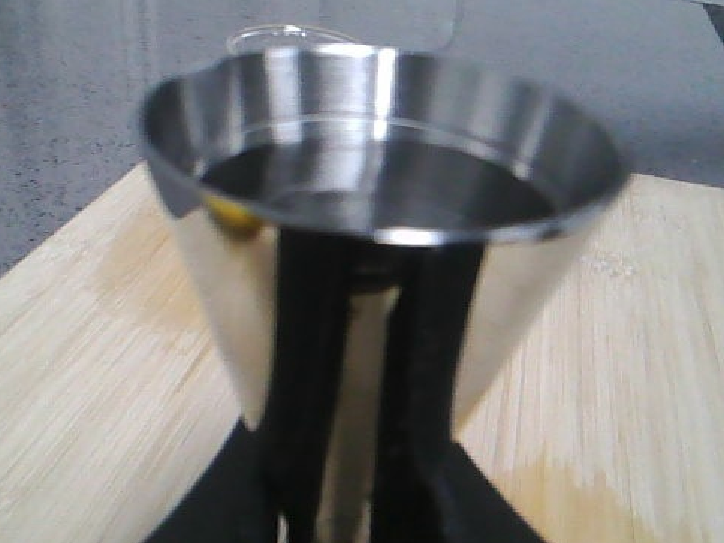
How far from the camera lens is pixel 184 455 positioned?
18.1 cm

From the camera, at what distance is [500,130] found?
0.349 feet

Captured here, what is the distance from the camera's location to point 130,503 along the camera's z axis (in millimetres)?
168

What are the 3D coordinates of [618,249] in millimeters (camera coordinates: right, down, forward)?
(97, -9, 283)

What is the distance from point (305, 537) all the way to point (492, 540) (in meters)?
0.02

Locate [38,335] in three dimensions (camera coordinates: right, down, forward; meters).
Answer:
(-0.092, 0.018, 0.209)

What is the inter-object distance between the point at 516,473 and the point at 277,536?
0.407 feet

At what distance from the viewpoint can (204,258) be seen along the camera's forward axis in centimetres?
6.9

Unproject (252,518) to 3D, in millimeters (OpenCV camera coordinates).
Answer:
(-11, 25, 77)

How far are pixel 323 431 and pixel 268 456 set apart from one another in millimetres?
11

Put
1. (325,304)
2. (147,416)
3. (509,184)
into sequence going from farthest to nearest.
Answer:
(147,416) > (509,184) > (325,304)

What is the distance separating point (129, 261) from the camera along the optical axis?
243mm

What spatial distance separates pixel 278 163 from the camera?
0.343 feet

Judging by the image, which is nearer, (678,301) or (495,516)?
(495,516)

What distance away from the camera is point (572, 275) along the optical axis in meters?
0.27

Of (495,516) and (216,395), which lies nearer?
(495,516)

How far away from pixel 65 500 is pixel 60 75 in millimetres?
311

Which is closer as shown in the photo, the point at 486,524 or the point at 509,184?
the point at 486,524

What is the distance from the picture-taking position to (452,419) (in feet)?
0.25

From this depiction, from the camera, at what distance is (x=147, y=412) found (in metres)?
0.19

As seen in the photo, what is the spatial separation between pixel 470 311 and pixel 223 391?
0.15 metres

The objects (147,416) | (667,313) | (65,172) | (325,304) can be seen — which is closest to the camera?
(325,304)

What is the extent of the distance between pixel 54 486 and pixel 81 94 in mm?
279
